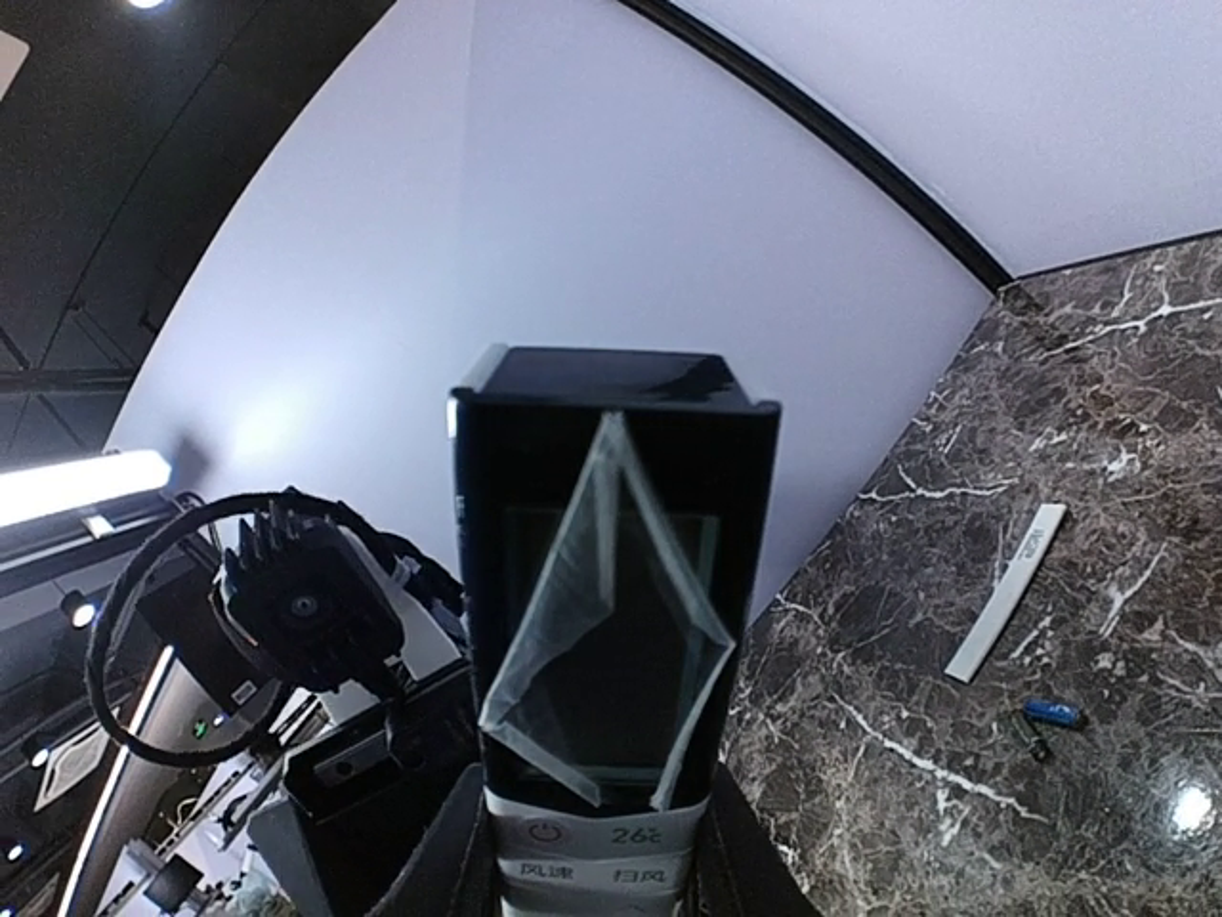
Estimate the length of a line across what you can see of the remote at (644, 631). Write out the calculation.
Physical size ≈ 2.9 cm
Endpoints: (468, 631), (743, 631)
Size in the image = 743 − 468 = 275 px
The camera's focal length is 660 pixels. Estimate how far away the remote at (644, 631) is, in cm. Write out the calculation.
Depth = focal length × physical size ÷ size in the image = 660 × 2.9 ÷ 275 = 7.0 cm
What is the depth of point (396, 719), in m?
0.19
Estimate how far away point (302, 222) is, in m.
0.81
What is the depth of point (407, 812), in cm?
18.6
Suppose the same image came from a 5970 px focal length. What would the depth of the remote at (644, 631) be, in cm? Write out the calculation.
Depth = focal length × physical size ÷ size in the image = 5970 × 2.9 ÷ 275 = 63.0 cm
